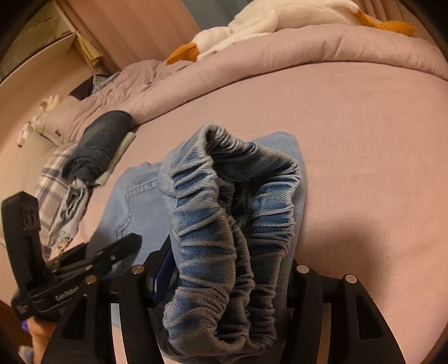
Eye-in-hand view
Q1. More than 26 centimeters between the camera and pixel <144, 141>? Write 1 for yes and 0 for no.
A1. 1

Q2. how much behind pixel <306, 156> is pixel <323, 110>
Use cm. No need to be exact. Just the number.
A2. 2

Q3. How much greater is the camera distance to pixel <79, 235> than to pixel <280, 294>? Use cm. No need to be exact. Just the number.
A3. 21

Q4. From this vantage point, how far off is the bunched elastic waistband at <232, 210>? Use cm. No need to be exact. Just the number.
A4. 10

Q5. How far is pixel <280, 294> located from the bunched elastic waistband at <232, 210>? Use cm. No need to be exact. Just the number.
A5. 6

